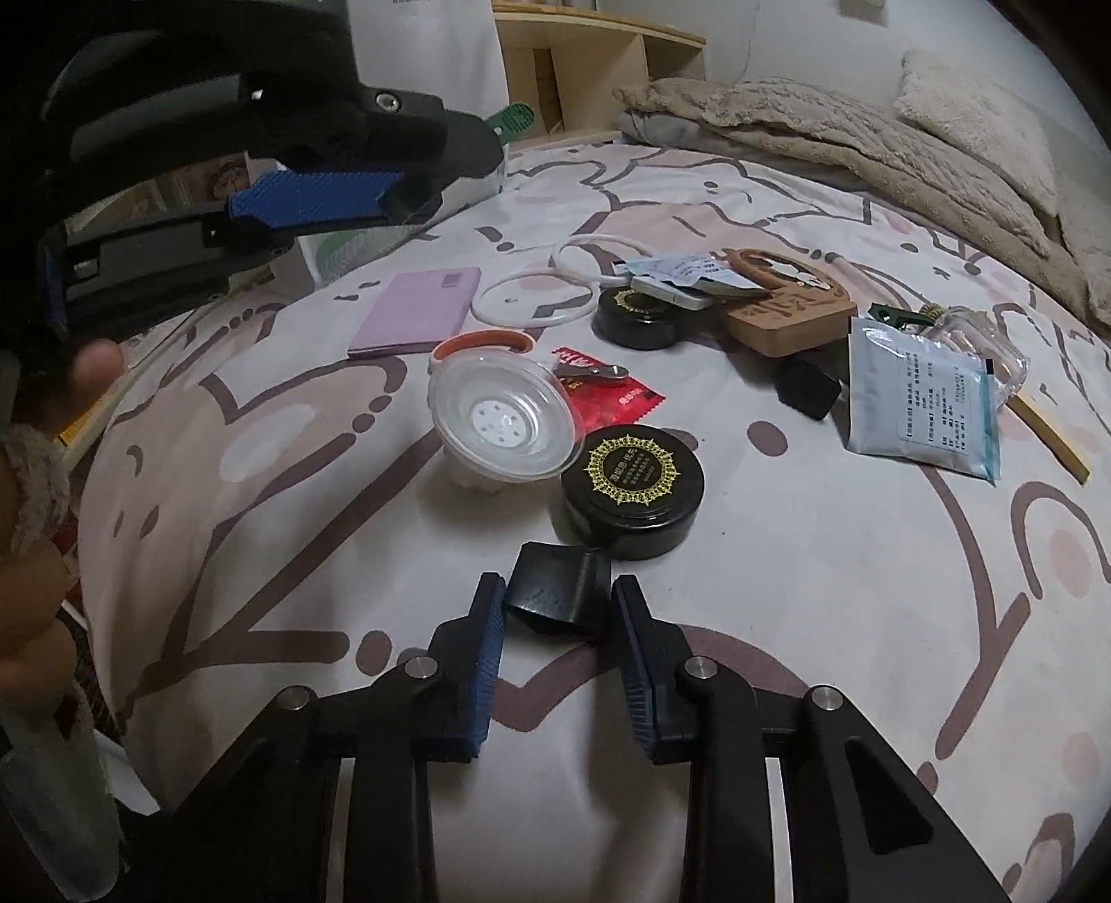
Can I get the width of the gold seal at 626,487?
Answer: Roughly 30 millimetres.
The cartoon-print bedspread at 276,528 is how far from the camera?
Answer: 150 millimetres from the camera.
